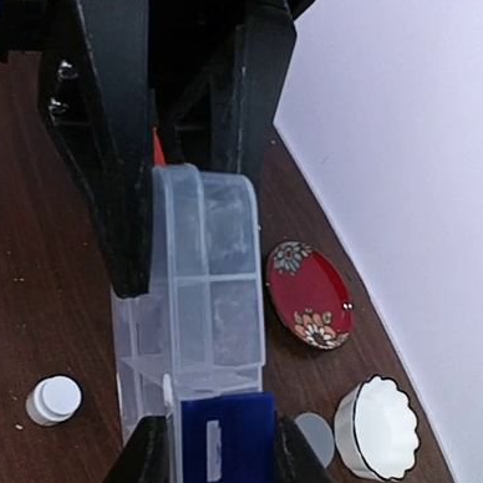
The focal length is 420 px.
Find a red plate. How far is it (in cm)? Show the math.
Pixel: (310, 298)
Opposite edges: (276, 246), (341, 344)
Size in pixels = √((341 - 276)² + (344 - 246)²) = 118 px
True size ≈ 15.7 cm
Distance = focal length × true size / size in pixels = 420 × 15.7 / 118 = 55.9 cm
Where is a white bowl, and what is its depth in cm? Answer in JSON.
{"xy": [376, 438], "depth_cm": 46.3}
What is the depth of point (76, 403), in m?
0.27
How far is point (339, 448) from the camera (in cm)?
42.8
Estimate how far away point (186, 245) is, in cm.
9.1
